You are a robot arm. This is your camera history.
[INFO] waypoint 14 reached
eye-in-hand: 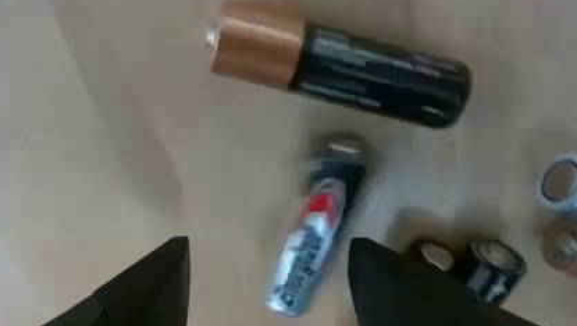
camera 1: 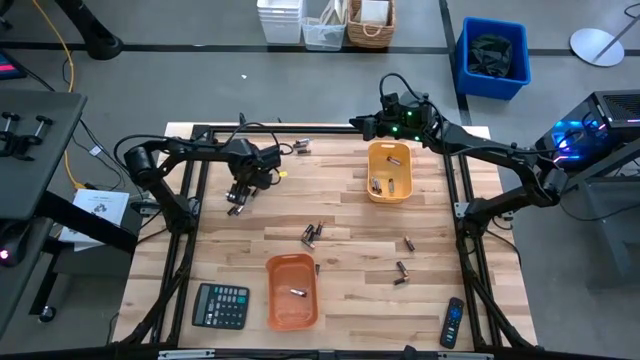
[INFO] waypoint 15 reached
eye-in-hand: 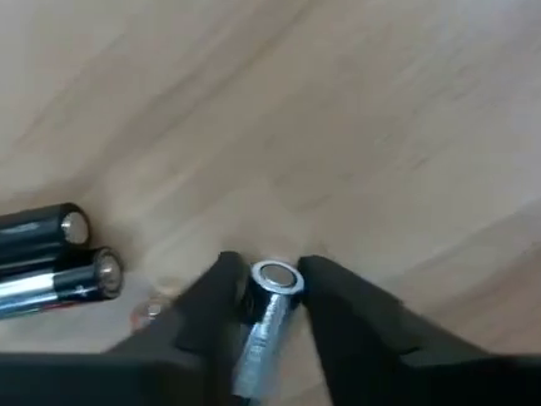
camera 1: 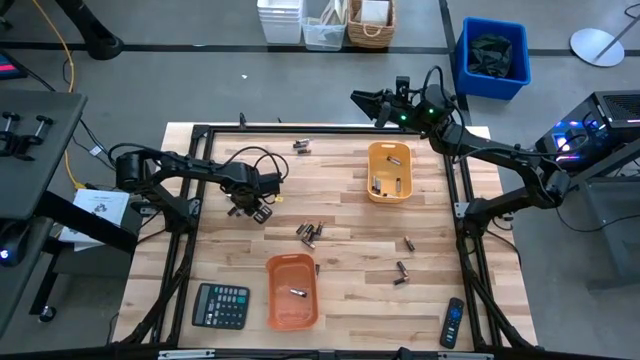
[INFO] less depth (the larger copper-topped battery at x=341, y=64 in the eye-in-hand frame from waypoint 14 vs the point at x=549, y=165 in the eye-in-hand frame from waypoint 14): larger copper-topped battery at x=341, y=64 in the eye-in-hand frame from waypoint 14
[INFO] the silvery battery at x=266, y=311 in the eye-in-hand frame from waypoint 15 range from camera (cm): 9.3
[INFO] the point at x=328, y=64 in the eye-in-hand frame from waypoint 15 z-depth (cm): 8.6
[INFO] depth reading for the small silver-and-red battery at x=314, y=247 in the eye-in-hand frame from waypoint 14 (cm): 11.0
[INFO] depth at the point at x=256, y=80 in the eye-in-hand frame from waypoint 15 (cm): 8.7
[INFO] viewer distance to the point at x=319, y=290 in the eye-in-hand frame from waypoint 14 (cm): 13.0
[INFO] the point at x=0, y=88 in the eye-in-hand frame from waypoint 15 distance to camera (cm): 9.0
